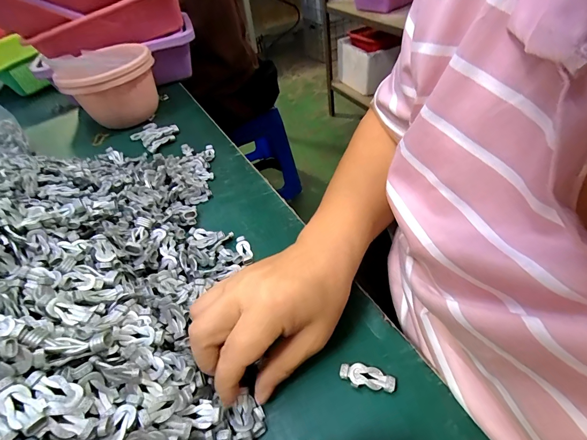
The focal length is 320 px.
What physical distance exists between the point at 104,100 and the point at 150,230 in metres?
0.314

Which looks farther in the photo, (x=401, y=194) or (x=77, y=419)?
(x=401, y=194)

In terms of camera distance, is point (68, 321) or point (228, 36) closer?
point (68, 321)

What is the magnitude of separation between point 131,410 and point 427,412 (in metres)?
0.181

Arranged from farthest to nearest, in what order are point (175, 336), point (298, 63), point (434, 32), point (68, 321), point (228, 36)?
point (298, 63), point (228, 36), point (175, 336), point (68, 321), point (434, 32)

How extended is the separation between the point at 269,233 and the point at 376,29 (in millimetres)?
1514

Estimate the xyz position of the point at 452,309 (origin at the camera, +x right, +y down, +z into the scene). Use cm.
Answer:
(9.3, 5.3, 18.8)

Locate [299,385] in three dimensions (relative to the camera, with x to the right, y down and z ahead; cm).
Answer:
(0.4, 11.9, 23.1)

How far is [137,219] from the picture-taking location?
316mm

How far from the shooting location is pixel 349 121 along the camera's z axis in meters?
1.641

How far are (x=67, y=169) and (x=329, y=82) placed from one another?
156.7 centimetres

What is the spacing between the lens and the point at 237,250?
326mm

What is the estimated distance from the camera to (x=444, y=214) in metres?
0.203

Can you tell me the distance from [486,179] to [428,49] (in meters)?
0.088

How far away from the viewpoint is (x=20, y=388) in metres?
0.168

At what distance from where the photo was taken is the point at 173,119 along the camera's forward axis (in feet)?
1.780

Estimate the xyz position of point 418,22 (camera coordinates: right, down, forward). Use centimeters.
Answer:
(8.0, -12.7, 20.6)

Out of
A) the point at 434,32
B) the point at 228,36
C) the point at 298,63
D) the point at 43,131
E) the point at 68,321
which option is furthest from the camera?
the point at 298,63

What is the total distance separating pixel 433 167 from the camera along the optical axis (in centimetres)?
20.6

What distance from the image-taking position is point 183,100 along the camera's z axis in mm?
626

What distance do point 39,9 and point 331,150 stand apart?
117.0 centimetres

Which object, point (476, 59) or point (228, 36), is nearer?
point (476, 59)

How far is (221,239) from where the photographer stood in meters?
0.331
